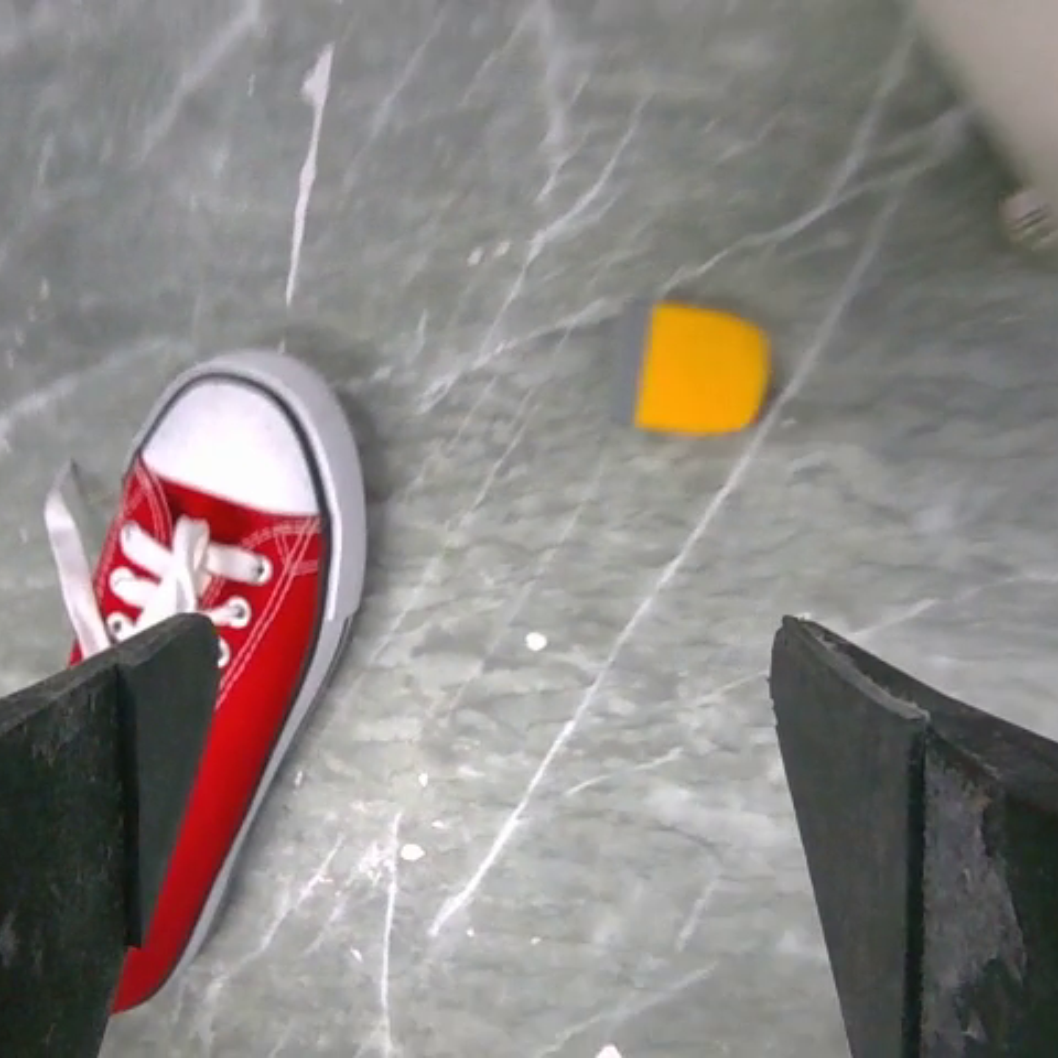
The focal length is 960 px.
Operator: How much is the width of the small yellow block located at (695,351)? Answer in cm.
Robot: 4.8 centimetres.
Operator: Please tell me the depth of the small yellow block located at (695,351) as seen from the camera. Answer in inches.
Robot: 12.9 inches.
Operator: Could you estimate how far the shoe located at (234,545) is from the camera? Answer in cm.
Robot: 32.5 centimetres.
